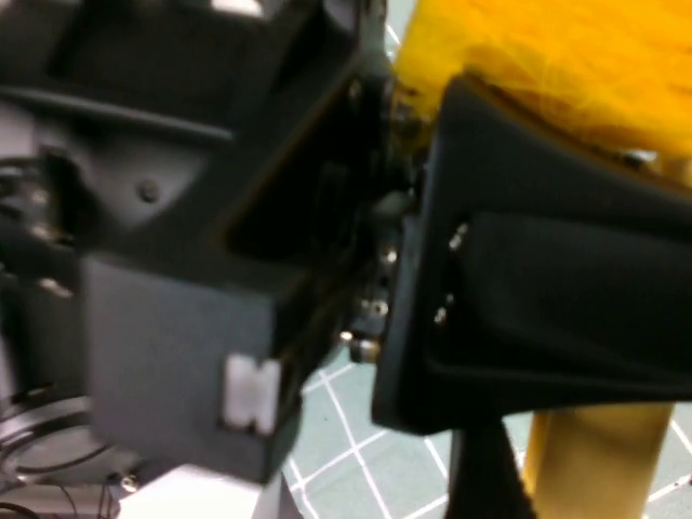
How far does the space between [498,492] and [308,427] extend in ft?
1.077

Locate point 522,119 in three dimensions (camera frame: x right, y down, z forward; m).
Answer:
(0.025, -0.022, 0.093)

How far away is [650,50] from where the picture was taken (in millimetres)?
90

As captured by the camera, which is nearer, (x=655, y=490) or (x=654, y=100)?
(x=654, y=100)

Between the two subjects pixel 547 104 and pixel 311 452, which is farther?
pixel 311 452

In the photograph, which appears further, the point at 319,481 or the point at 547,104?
the point at 319,481

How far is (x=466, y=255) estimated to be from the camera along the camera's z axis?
0.320 feet

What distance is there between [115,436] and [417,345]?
0.151 feet

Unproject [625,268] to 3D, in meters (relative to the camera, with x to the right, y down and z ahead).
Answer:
(0.039, -0.001, 0.092)

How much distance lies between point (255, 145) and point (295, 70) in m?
0.015

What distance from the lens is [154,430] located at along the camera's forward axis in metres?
0.079

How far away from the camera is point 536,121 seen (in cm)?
9.5

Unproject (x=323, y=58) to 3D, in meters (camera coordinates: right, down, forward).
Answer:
(-0.003, -0.032, 0.098)

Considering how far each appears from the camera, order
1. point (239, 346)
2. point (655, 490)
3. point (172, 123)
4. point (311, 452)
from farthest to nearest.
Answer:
point (311, 452), point (655, 490), point (172, 123), point (239, 346)

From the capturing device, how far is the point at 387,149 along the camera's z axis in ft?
0.342

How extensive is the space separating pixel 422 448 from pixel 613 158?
0.308m

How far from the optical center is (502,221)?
0.095m

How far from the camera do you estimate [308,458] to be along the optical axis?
0.398 metres

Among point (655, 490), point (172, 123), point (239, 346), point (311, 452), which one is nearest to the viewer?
point (239, 346)

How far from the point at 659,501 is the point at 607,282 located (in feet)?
0.976

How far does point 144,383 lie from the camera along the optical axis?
0.252 feet

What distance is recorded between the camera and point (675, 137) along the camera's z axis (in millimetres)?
93
